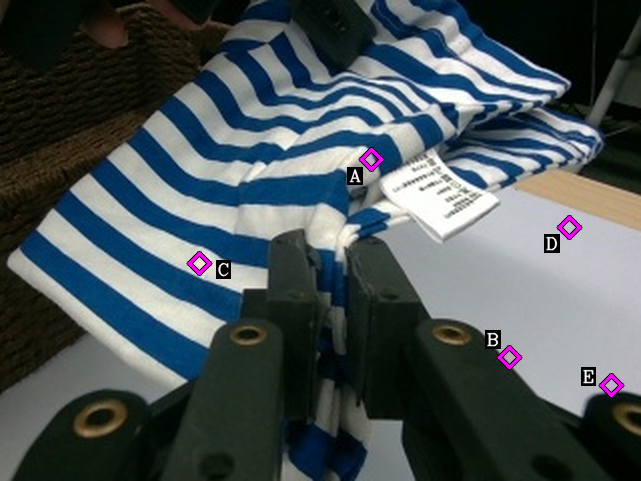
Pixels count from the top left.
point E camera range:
277mm
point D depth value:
387mm
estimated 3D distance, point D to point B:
160mm
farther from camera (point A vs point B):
Point B
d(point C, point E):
268mm
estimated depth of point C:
139mm
